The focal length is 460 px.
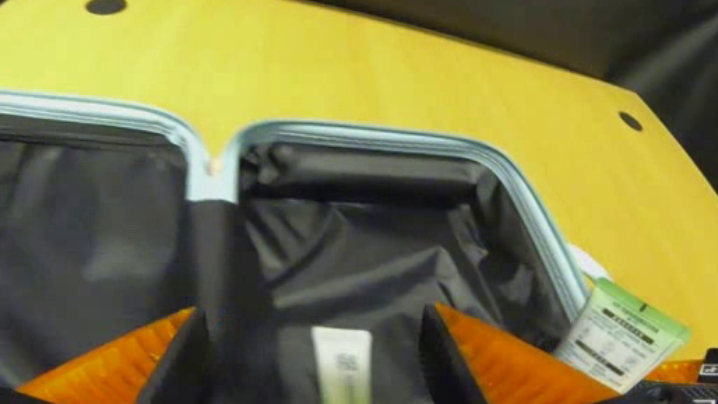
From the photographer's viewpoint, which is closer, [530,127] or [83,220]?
[83,220]

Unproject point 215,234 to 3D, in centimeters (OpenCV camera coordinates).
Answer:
(-7.0, 1.9, 21.2)

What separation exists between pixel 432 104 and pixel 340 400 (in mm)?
382

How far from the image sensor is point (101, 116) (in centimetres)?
24.5

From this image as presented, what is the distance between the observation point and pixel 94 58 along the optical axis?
1.202 ft

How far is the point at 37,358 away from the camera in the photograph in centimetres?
16.0

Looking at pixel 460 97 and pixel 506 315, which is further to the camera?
pixel 460 97

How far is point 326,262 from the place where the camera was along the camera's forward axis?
29.3cm

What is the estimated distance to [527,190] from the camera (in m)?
0.316

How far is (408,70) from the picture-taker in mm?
536

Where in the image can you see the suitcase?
(16, 283)

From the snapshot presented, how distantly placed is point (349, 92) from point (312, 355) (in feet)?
1.045

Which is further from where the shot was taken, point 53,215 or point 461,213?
point 461,213

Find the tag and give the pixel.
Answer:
[618,330]

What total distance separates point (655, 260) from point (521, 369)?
17.53 inches

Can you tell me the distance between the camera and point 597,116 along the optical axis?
0.641m

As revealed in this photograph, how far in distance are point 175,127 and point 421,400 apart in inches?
9.60

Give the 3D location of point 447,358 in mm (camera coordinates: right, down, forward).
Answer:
(26, 51, 119)

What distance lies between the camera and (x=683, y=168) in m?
0.635
